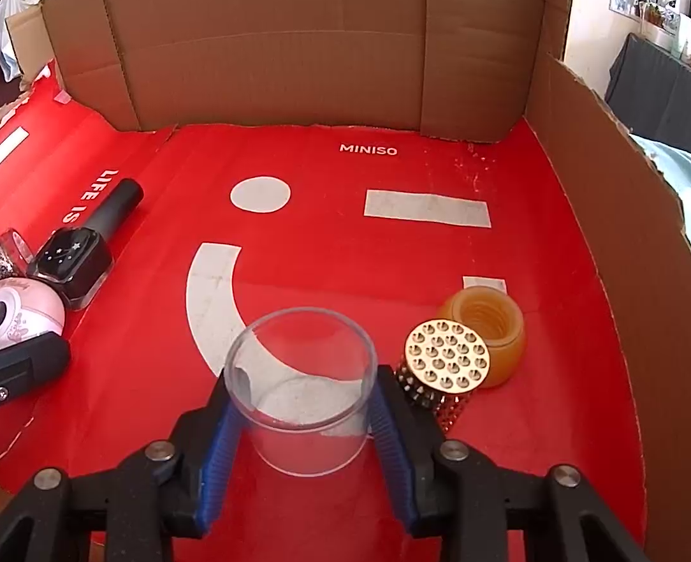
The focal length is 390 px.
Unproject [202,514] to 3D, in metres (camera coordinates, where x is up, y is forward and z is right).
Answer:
(-0.046, 0.063, -0.027)

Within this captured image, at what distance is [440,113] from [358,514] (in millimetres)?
222

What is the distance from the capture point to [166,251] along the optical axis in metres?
0.172

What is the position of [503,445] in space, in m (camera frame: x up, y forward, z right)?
(-0.054, 0.115, 0.054)

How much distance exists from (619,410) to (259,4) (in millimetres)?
263

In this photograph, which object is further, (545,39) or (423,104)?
(423,104)

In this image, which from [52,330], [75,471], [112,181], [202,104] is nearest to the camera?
[75,471]

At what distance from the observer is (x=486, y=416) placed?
0.123m

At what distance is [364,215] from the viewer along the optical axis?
0.633 ft

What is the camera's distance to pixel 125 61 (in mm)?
219

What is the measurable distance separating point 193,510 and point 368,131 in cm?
23.5

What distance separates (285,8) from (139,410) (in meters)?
0.224

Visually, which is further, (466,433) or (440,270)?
(440,270)

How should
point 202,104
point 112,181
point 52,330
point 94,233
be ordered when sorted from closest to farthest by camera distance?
point 52,330, point 94,233, point 112,181, point 202,104

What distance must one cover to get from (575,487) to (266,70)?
0.259m

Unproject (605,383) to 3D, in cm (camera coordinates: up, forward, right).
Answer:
(-3.4, 10.7, 8.9)

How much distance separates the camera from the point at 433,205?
0.199 meters

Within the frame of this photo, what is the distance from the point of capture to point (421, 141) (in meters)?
0.236

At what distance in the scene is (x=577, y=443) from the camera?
0.347 feet

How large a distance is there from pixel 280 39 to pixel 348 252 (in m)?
0.145

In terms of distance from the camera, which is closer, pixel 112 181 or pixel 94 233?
pixel 94 233

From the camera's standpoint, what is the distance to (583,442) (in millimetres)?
104

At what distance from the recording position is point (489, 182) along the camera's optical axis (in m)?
0.212
